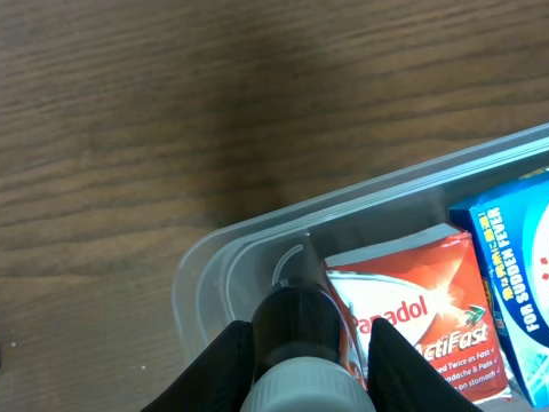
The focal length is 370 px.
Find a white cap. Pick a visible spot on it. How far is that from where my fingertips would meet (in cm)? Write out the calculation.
Where the fingertips would meet: pixel (298, 338), depth ≈ 9.5 cm
White cap: pixel (307, 383), depth ≈ 6.7 cm
Ahead = object depth − fingertip depth = 6.7 − 9.5 = -2.8 cm
Right of the fingertips ≈ 0.2 cm
Down from the fingertips ≈ -0.1 cm
Total distance = √(ahead² + right² + down²) = √((-2.8)² + 0.2² + (-0.1)²) = 2.8 cm
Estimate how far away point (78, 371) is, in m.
0.200
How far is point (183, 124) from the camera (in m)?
0.209
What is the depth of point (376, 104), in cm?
21.1
